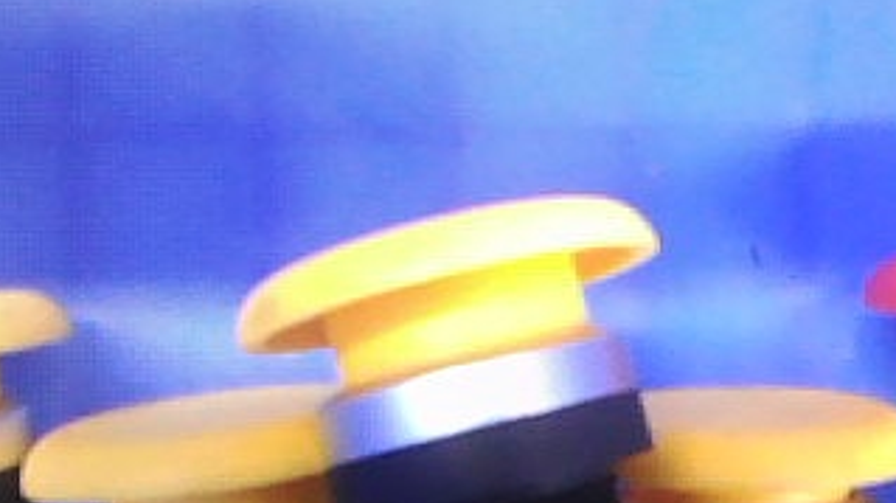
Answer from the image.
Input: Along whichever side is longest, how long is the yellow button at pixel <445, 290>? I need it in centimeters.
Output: Approx. 3.9 centimeters.
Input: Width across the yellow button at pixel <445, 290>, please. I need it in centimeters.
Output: Approx. 1.3 centimeters.
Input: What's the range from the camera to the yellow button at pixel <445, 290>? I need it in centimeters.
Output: Approx. 11.5 centimeters.
